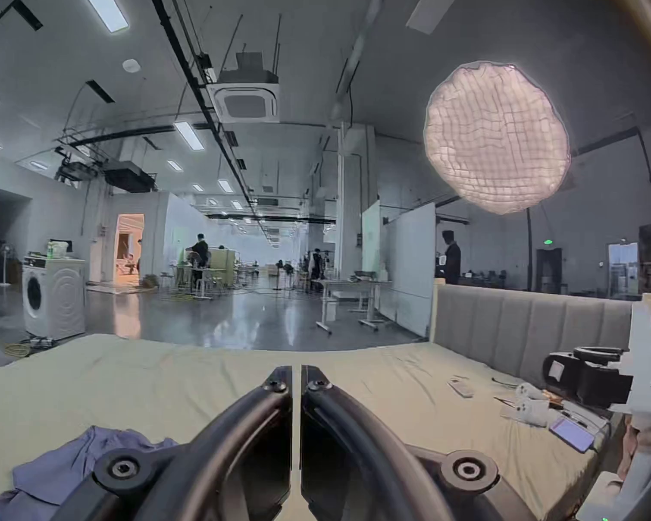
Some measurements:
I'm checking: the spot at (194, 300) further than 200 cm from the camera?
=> Yes.
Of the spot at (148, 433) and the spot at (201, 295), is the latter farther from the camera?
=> Yes.
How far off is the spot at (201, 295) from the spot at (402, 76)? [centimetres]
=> 702 cm.
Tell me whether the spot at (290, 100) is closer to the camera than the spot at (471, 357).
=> No.
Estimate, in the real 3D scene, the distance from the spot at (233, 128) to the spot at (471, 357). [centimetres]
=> 799 cm.
